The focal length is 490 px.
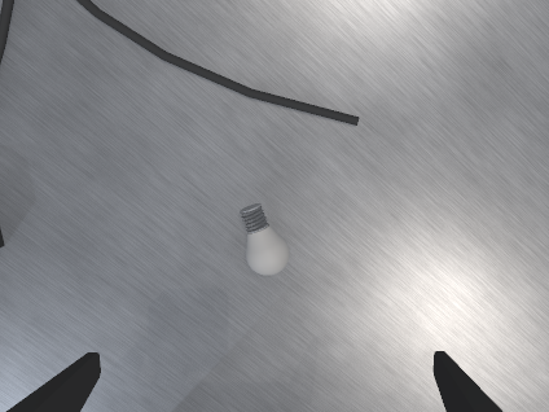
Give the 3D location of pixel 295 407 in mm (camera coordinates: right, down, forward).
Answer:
(13, 116, 287)

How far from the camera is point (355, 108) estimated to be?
248 millimetres

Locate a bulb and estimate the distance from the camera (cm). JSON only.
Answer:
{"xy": [263, 242], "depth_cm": 24.6}

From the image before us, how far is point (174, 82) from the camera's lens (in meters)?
0.249

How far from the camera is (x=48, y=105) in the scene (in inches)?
10.01

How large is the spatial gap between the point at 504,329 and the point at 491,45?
0.512 ft

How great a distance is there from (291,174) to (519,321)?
15.4cm

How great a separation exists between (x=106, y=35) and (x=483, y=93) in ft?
0.626

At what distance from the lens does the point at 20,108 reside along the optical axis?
0.255 m

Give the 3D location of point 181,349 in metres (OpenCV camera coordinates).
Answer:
(-0.051, 0.080, 0.281)

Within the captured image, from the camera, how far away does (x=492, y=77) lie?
0.242 meters

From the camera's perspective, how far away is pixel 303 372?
0.282 meters

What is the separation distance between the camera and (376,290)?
0.270 meters

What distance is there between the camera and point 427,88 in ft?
0.803

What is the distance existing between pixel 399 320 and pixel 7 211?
21.7 centimetres
